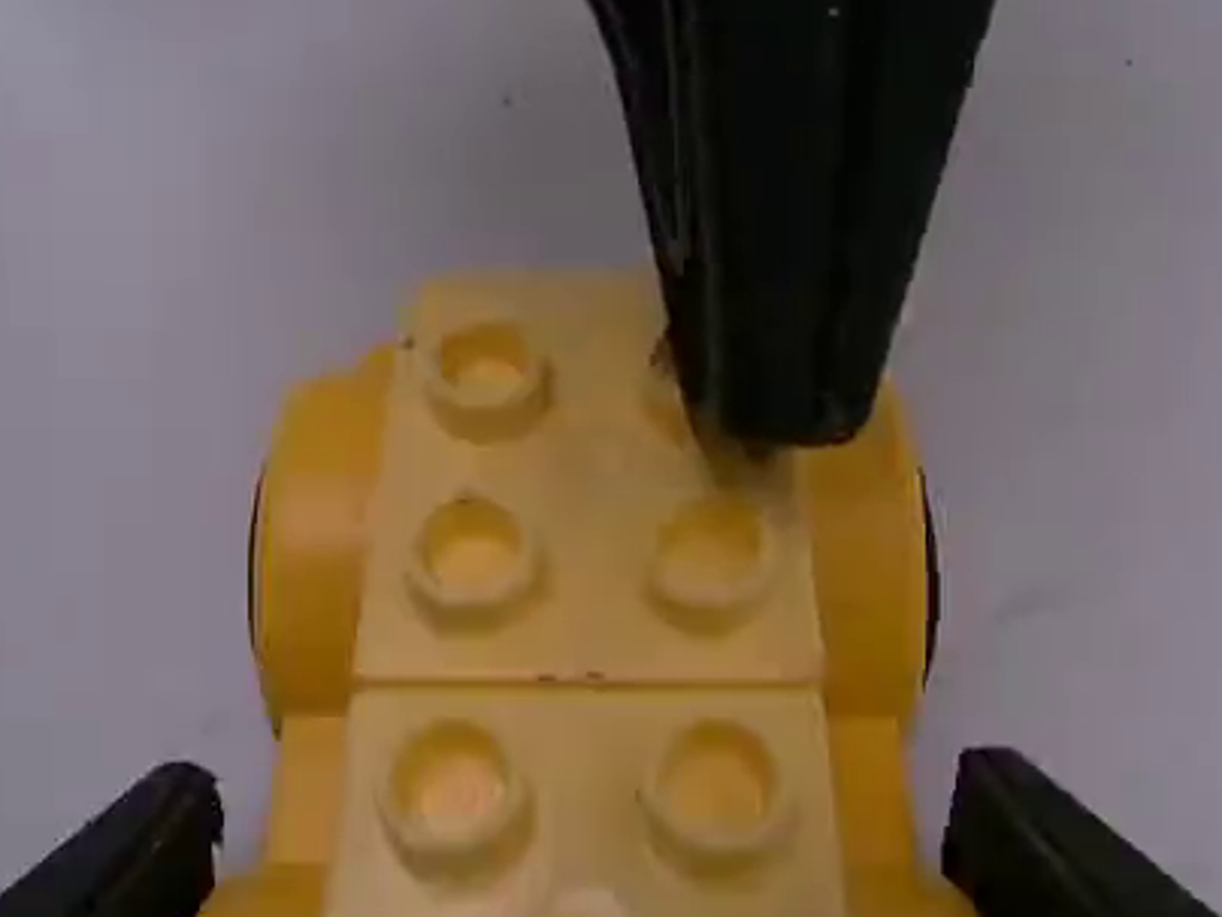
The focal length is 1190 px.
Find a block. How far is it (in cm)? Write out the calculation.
Position in the image: (582, 900)
Opposite edges: (328, 895), (842, 895)
Size in pixels = 842 - 328 = 514 px
Physical size ≈ 3.0 cm
Depth = focal length × physical size / size in pixels = 1190 × 3.0 / 514 = 6.9 cm
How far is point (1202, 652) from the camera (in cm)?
12.5
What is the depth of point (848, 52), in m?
0.066
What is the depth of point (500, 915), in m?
0.069
